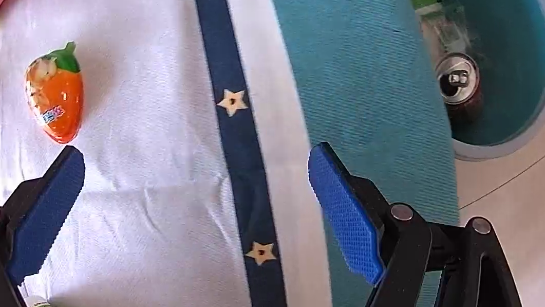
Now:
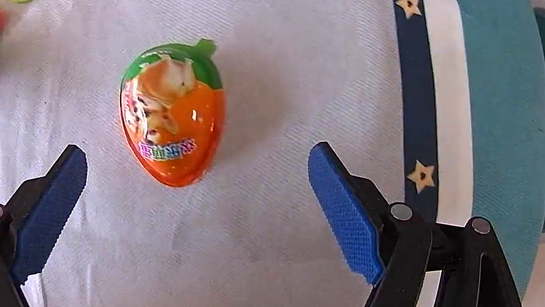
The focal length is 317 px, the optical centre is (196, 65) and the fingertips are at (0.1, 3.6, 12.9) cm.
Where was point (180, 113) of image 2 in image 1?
[49, 91]
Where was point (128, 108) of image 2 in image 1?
[26, 97]
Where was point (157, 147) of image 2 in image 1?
[41, 115]
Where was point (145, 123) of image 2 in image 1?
[32, 103]
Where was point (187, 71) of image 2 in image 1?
[50, 64]
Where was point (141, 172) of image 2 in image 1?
[47, 139]
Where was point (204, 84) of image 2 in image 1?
[65, 71]
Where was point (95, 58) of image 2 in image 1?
[16, 74]
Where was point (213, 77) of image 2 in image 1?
[73, 65]
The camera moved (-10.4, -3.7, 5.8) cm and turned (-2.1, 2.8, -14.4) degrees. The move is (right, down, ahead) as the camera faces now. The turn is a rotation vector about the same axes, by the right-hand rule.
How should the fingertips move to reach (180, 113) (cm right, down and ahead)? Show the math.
Match in image 1: (49, 91)
Lens distortion: too large to triangulate
Depth by eye: about 13.5 cm
Right of the camera = (x - centre x) * depth / focal length = (180 - 196) * 13.5 / 317 = -0.7 cm
Down from the camera = (y - centre y) * depth / focal length = (113 - 65) * 13.5 / 317 = 2.0 cm
Offset = (right, down, depth) - fingertips = (-0.7, 2.0, 13.5) - (0.1, 3.6, 12.9) = (-0.8, -1.6, 0.6) cm
Between the fingers? maybe
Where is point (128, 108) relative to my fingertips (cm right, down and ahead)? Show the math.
Match in image 1: (26, 97)
Lens distortion: too large to triangulate
Depth by eye: about 14.2 cm
Right of the camera: about -3.2 cm
Down from the camera: about 2.0 cm
Offset = (right, down, depth) - fingertips = (-3.2, 2.0, 14.2) - (0.1, 3.6, 12.9) = (-3.3, -1.6, 1.3) cm
Between the fingers? no
